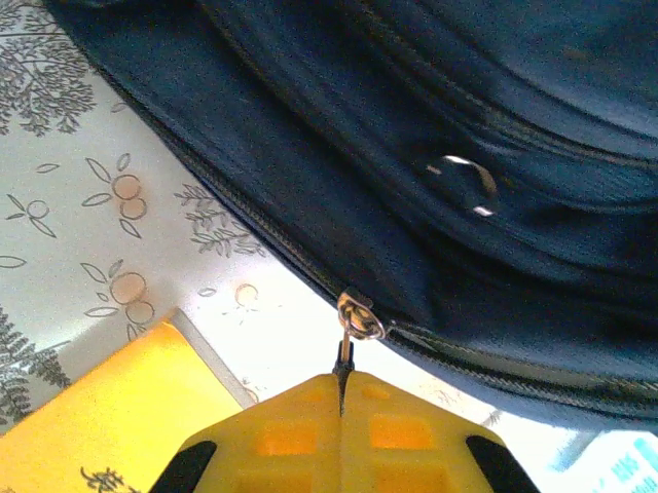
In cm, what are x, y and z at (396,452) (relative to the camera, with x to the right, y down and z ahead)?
(1.0, 3.1, 6.1)

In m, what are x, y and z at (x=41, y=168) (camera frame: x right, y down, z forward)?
(-0.104, -0.028, 0.142)

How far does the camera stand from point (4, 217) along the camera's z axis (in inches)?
5.55

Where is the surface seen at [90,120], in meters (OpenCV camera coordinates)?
(-0.087, -0.046, 0.143)

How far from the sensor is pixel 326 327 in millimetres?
156

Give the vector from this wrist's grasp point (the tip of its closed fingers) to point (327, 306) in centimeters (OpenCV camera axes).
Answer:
(-0.4, -1.1, 6.2)

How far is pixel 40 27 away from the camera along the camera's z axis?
0.458ft

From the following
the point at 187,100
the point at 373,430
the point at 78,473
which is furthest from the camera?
the point at 78,473

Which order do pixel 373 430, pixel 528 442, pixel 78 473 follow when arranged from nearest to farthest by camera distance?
pixel 373 430 → pixel 78 473 → pixel 528 442

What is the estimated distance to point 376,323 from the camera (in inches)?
4.37

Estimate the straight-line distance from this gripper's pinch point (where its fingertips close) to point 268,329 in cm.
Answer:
6.5

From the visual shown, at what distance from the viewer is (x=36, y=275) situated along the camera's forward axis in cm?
14.3

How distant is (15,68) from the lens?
0.139 m

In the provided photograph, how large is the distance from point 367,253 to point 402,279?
0.039 feet

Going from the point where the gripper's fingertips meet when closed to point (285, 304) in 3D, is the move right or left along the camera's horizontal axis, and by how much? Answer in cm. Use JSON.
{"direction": "left", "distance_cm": 2.0}

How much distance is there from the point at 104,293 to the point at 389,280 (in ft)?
0.348

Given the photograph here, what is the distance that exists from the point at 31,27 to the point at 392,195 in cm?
14.1

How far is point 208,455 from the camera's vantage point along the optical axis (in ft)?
0.198

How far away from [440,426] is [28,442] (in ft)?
0.448

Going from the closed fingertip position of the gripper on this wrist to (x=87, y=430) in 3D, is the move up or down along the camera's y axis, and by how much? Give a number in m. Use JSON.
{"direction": "down", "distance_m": 0.027}

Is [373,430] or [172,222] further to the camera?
[172,222]

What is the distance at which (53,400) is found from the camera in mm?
130

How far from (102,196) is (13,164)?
3.2 centimetres

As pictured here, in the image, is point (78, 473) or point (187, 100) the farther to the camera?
point (78, 473)

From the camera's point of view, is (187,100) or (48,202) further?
(48,202)

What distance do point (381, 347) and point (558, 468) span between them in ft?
0.317

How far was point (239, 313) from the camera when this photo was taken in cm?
15.2
